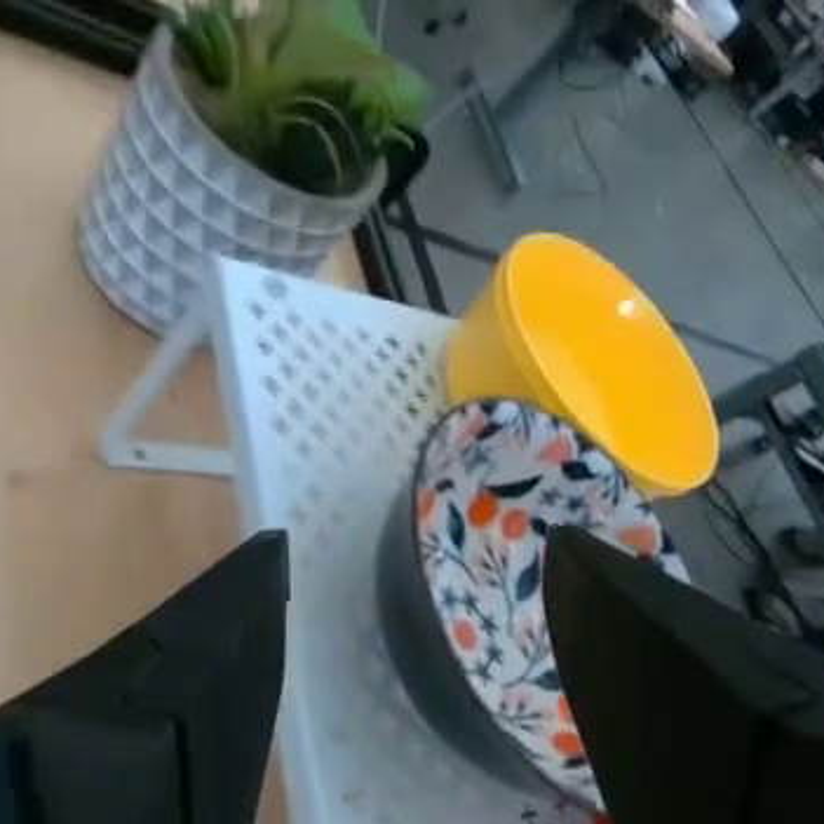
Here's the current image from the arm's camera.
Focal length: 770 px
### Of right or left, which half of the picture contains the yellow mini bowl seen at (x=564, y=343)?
right

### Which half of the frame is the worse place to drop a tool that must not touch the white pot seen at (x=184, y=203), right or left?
left

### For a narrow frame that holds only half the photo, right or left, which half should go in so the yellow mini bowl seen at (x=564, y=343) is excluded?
left

